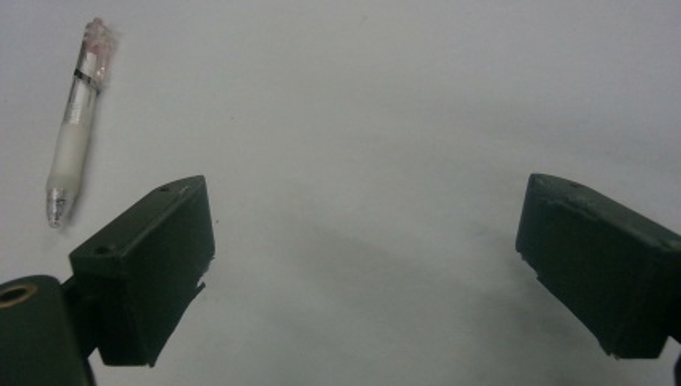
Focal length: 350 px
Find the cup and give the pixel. I can't see the cup here.
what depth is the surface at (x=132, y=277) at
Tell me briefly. Approximately 2.5 inches.
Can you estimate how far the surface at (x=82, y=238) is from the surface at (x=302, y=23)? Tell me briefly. 5.7 inches
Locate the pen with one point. (x=77, y=121)
